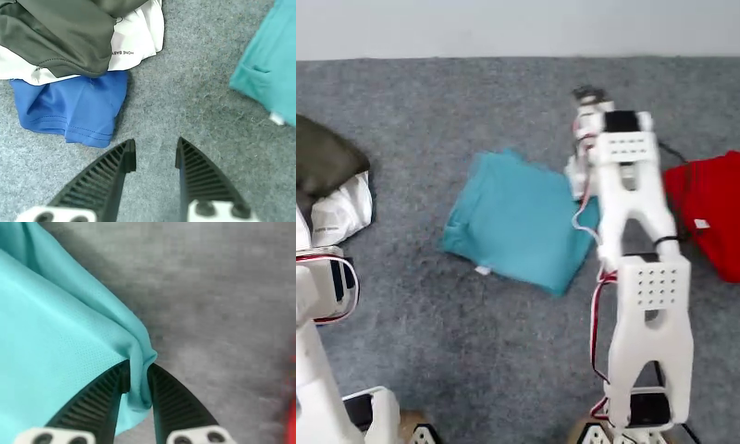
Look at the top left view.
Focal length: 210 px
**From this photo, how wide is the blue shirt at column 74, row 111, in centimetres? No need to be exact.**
7 cm

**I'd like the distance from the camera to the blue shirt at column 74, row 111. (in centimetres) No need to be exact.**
23 cm

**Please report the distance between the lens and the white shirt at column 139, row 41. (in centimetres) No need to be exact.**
25 cm

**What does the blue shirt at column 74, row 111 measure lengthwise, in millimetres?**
122 mm

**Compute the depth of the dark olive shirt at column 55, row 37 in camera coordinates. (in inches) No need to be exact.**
8 in

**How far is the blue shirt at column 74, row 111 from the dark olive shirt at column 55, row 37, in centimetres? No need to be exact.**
8 cm

